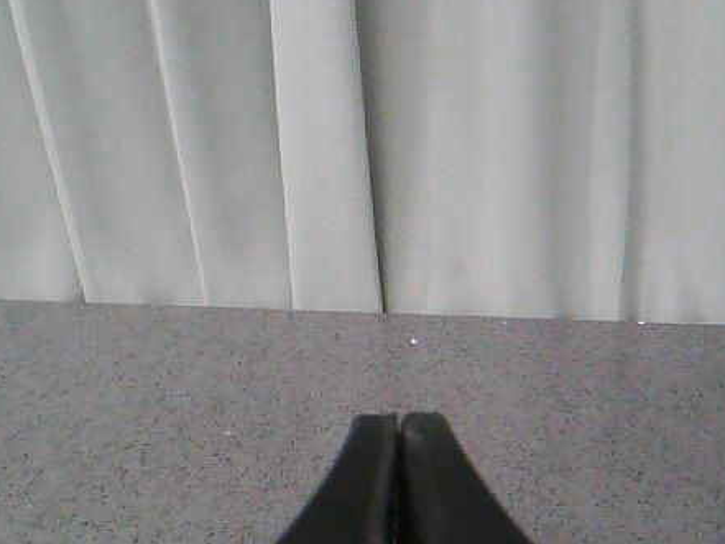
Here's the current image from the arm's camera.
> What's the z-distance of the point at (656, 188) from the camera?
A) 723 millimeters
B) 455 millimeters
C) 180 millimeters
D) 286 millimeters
A
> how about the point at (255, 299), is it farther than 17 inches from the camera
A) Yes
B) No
A
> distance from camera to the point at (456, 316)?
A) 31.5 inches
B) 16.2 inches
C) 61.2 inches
A
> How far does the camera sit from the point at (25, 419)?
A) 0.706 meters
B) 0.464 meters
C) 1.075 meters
A
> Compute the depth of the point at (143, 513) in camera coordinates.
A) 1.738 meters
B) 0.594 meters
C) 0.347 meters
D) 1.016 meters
B
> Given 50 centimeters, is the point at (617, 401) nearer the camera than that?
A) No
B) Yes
A
